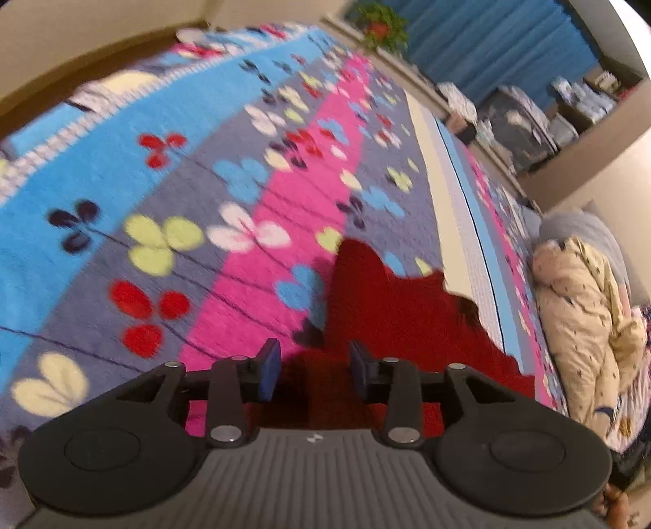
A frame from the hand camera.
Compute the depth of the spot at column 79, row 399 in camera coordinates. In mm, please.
134 mm
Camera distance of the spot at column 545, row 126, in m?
1.636 m
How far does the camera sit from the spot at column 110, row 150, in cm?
23.0 cm
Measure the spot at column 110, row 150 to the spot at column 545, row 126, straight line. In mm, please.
2623 mm
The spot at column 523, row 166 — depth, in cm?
187.7 cm
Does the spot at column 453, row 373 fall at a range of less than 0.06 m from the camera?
no
